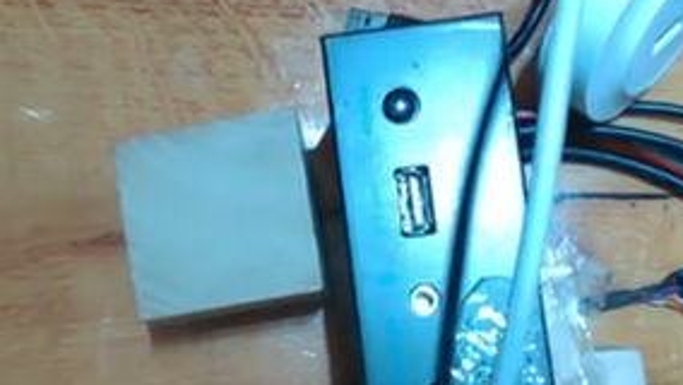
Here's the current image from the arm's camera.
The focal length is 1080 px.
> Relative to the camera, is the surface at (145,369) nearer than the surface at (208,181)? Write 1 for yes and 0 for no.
0
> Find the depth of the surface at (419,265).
24.4 cm.
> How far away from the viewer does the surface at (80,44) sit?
33.5 cm.
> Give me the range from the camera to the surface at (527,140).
32.2 cm.
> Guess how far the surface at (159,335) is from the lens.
32.2 cm.
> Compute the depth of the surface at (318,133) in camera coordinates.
33.0 cm.
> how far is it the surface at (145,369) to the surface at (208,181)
7.5 cm.
